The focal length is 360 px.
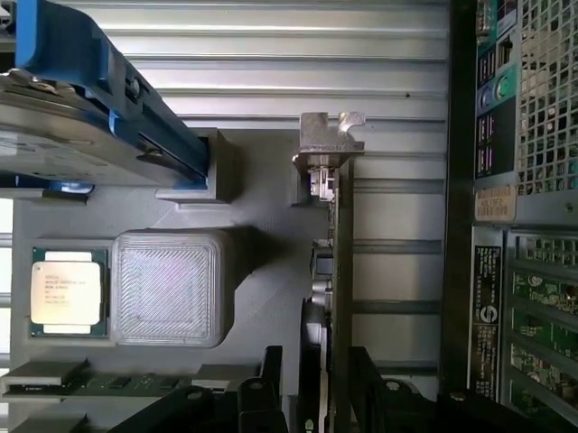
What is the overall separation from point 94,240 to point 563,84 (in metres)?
0.249

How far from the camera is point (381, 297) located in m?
0.227

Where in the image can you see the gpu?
[340, 270]

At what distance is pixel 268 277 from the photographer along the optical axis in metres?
0.222

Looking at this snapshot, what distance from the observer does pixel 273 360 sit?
0.115 m

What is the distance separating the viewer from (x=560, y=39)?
145mm

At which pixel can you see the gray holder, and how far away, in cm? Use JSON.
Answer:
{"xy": [220, 170], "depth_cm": 19.2}

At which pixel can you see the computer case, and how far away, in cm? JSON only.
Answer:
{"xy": [506, 225], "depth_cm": 18.6}

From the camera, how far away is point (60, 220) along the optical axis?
0.223m

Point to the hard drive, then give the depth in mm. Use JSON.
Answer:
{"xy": [81, 116], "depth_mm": 91}

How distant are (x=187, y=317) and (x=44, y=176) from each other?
5.91 inches

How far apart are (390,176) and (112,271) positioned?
183 mm

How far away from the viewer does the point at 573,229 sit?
14.1 centimetres

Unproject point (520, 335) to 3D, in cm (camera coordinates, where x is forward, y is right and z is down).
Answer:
(19.0, 12.6, 6.2)

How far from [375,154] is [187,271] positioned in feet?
0.570

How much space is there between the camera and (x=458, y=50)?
21.1 cm

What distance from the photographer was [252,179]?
22.3cm

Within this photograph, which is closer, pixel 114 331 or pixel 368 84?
pixel 114 331

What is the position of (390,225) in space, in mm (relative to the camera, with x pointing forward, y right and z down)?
(227, 65, 3)

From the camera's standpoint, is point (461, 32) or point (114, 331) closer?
point (114, 331)

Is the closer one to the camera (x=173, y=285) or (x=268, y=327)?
(x=173, y=285)

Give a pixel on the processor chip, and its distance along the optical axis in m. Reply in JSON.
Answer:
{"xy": [66, 290], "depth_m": 0.208}
